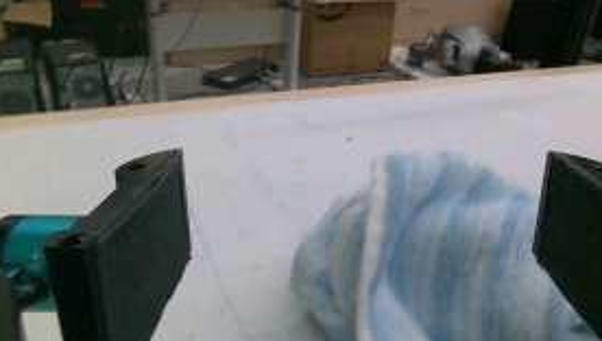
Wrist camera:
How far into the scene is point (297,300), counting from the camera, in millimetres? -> That's 230 millimetres.
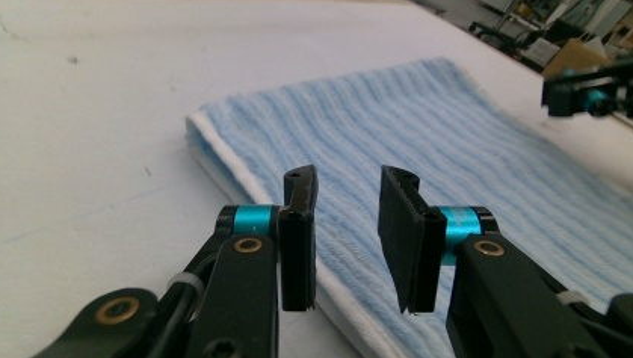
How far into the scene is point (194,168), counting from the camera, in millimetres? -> That's 162 millimetres.
